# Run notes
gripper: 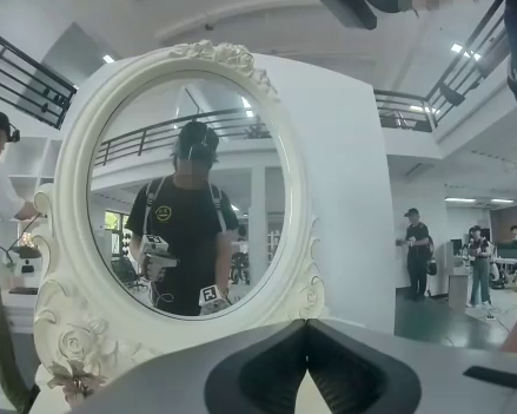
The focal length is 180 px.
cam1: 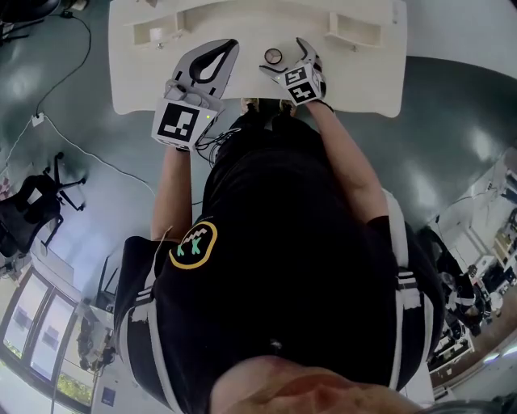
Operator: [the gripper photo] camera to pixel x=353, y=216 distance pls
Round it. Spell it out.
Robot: Seventy-six centimetres.
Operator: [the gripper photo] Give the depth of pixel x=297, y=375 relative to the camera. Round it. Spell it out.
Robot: Seven centimetres.
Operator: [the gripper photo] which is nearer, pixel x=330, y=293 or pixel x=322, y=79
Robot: Pixel x=330, y=293.
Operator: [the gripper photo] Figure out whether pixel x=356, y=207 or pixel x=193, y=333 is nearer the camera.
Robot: Pixel x=193, y=333.
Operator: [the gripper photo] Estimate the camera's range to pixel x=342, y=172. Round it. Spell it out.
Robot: Eighty-one centimetres.
